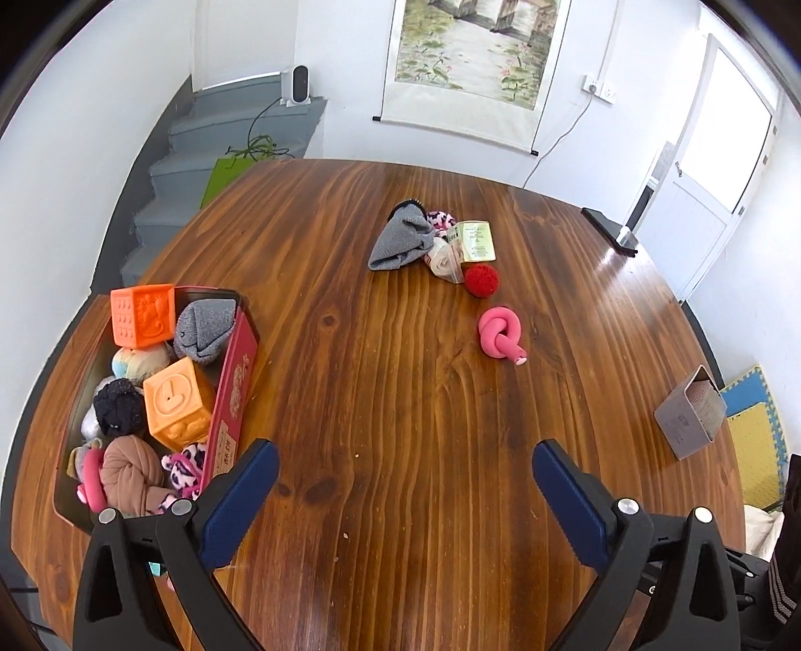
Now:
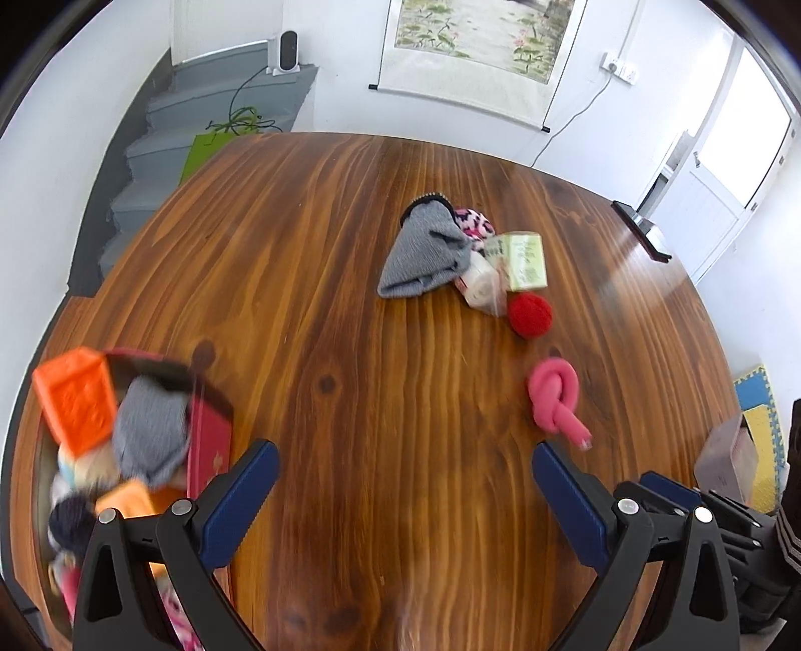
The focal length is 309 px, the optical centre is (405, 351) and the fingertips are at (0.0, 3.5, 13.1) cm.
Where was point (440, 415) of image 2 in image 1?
[408, 342]
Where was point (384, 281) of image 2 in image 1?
[372, 258]
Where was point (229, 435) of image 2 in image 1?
[255, 350]
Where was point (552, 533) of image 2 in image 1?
[503, 437]
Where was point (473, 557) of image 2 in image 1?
[432, 445]
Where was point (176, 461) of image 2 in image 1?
[222, 341]
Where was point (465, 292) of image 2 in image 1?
[430, 264]
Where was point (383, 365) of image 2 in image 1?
[369, 310]
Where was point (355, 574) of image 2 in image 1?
[336, 448]
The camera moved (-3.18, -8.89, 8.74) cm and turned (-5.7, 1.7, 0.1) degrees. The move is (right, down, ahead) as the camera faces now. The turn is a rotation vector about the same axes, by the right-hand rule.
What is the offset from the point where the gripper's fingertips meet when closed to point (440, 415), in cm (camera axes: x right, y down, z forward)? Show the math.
Same point in image 1: (408, 342)
Lens distortion: small
With the camera's turn undone = (408, 342) rotated by (5.7, -1.7, -0.1) degrees = (399, 311)
Parallax in y = 311 − 415 = -104 px
Pixels from centre = 311 − 351 = -40 px
Depth = (focal length × move down − pixels from centre × move ahead) ÷ parallax = (309 × (-8.89) − (-40) × 8.74) ÷ (-104) = (-2747.01 − (-349.6)) ÷ (-104) = -2397.41 ÷ (-104) = 23.1 cm
Right of the camera = (x − centre x) × depth ÷ focal length = (440 − 405) × 23.1 ÷ 309 = 2.6 cm
Down from the camera = (y − centre y) × depth ÷ focal length = (415 − 351) × 23.1 ÷ 309 = 4.8 cm
From the fingertips = (right, down, depth) − fingertips = (2.6, 4.8, 23.1) − (0.0, 3.5, 13.1) = (2.6, 1.3, 10.0) cm
Between the fingers? no
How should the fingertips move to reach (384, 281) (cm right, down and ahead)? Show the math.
Same point in image 1: (372, 258)
Lens distortion: too large to triangulate
Estimated depth ≈ 25.9 cm
Right of the camera = (x − centre x) × depth ÷ focal length = (384 − 405) × 25.9 ÷ 309 = -1.8 cm
Down from the camera = (y − centre y) × depth ÷ focal length = (281 − 351) × 25.9 ÷ 309 = -5.9 cm
From the fingertips = (right, down, depth) − fingertips = (-1.8, -5.9, 25.9) − (0.0, 3.5, 13.1) = (-1.8, -9.4, 12.8) cm
Between the fingers? no
